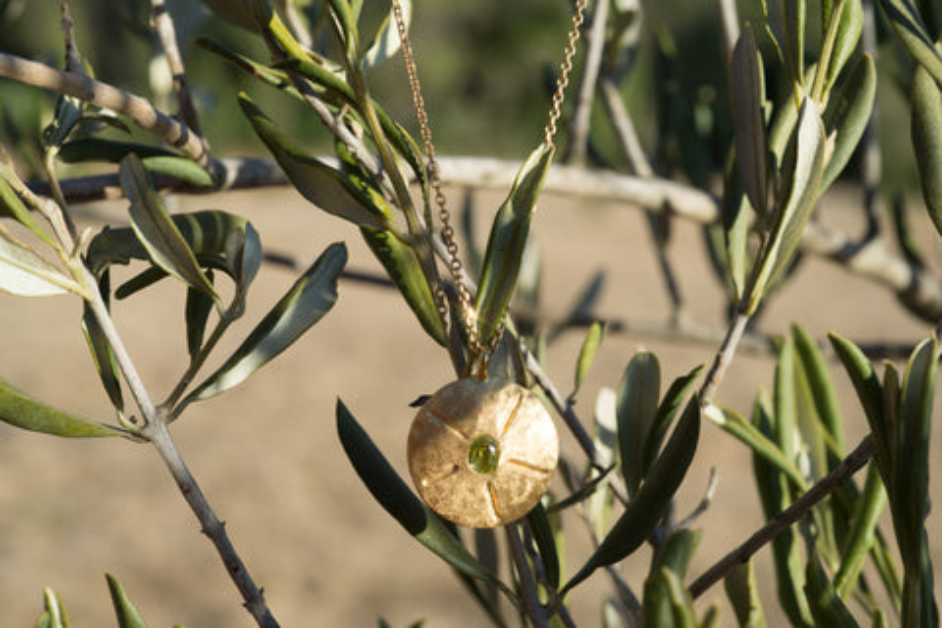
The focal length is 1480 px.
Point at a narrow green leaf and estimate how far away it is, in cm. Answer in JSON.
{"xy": [791, 201], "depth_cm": 22.0}
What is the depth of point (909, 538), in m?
0.205
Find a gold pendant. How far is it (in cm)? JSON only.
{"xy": [483, 452], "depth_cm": 22.4}
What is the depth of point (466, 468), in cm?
22.4
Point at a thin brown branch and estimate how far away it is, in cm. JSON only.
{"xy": [785, 517], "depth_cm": 21.6}
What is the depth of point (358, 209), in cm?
21.5
